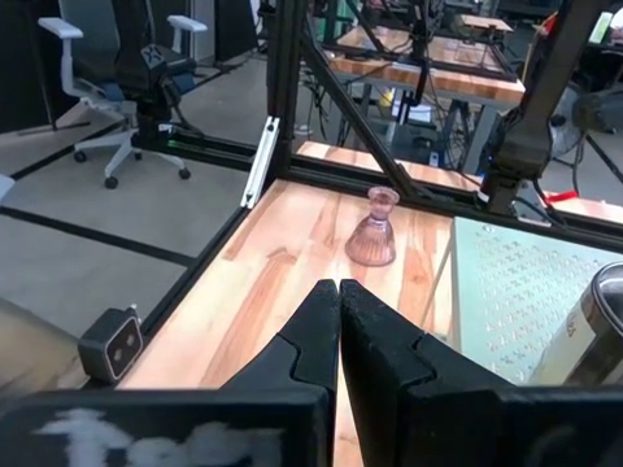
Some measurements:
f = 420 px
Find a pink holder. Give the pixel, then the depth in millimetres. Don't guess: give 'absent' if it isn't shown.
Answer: (374, 234), 559 mm
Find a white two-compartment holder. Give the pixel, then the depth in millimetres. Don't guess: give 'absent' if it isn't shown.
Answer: absent
